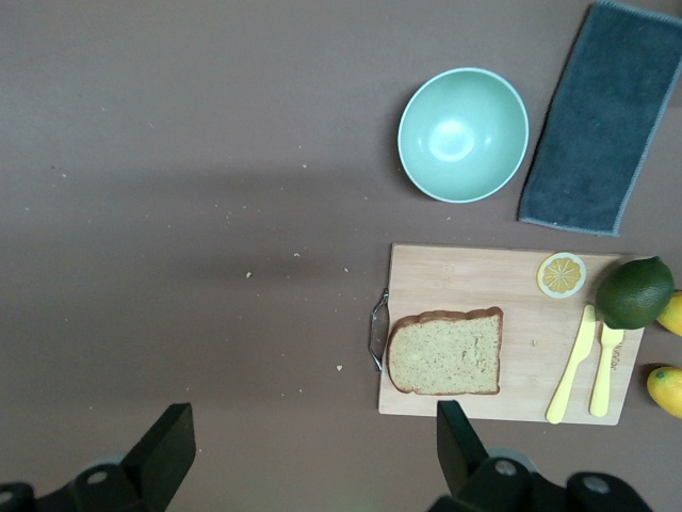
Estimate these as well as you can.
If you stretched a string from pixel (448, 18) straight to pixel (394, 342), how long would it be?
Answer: 371 millimetres
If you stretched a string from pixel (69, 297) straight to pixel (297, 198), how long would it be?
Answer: 326 millimetres
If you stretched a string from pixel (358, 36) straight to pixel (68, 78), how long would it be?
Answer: 325 millimetres
